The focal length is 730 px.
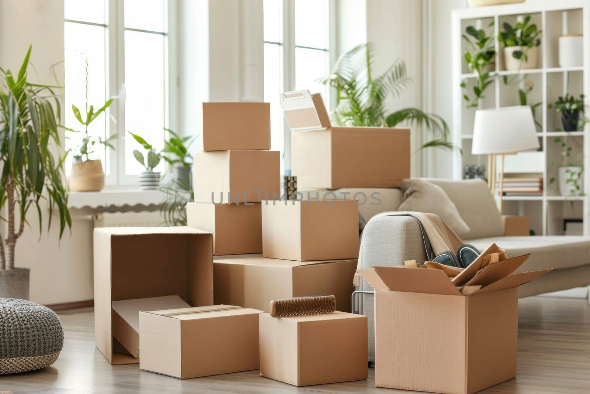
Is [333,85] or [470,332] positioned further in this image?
[333,85]

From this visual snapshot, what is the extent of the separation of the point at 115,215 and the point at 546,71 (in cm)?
320

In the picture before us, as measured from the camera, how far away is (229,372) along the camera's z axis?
2574 millimetres

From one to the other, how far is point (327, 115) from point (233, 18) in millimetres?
1602

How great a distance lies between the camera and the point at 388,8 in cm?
589

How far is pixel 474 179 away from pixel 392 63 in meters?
1.69

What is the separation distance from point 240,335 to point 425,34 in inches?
162

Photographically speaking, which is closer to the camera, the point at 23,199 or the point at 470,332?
the point at 470,332

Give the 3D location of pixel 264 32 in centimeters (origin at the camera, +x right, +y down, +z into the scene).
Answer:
(-22, -118, 525)

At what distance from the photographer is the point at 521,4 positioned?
5301 mm

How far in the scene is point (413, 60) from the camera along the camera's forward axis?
19.6 ft

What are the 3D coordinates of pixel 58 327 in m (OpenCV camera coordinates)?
(-0.85, 0.47, 2.63)

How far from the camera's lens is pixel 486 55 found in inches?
214

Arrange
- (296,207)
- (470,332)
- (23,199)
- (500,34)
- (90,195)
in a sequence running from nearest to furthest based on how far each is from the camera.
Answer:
(470,332) → (296,207) → (23,199) → (90,195) → (500,34)

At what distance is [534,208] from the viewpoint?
550 centimetres

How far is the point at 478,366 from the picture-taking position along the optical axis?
7.38 feet

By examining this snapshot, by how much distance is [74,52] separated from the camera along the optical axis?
14.3 ft

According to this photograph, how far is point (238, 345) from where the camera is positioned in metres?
2.60

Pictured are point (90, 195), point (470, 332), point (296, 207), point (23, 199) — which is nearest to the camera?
point (470, 332)

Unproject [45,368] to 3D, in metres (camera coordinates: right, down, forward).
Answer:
(-0.91, 0.62, 2.66)

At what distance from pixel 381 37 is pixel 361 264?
11.4 feet

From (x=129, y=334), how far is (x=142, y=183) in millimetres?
1747

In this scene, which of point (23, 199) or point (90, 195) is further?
point (90, 195)
